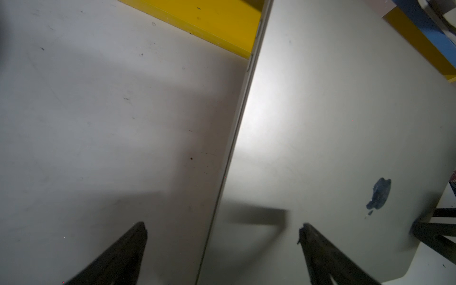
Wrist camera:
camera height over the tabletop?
0.151 m.
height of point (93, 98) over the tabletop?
0.000 m.
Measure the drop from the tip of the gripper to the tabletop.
0.054 m.
